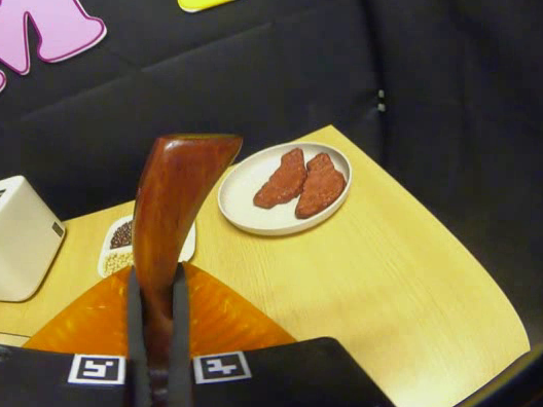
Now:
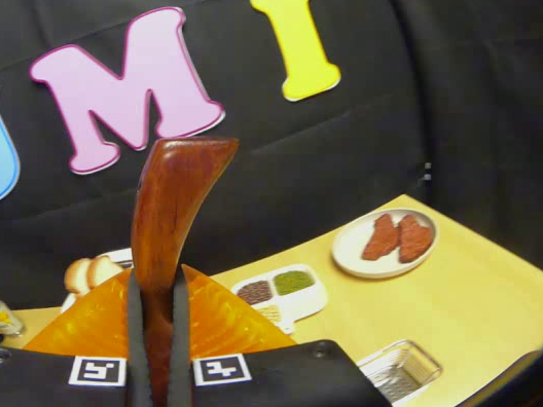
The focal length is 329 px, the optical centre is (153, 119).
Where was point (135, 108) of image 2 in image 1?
[15, 32]
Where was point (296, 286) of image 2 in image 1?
hidden
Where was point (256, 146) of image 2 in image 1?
[147, 63]
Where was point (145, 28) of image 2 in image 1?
out of view
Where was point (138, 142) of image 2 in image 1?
[22, 66]
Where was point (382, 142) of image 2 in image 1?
[311, 63]
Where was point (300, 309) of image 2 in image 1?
hidden
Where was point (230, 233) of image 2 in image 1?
[128, 163]
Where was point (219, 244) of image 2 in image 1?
[118, 174]
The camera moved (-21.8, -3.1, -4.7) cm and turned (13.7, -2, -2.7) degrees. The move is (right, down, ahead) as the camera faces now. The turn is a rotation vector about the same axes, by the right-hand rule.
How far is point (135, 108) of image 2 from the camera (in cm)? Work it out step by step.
In image 1: (15, 32)
Lens distortion: too large to triangulate
Depth by eye ≈ 70.1 cm
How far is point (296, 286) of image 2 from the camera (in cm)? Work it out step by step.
In image 1: hidden, so can't triangulate
Depth by eye ≈ 46.6 cm
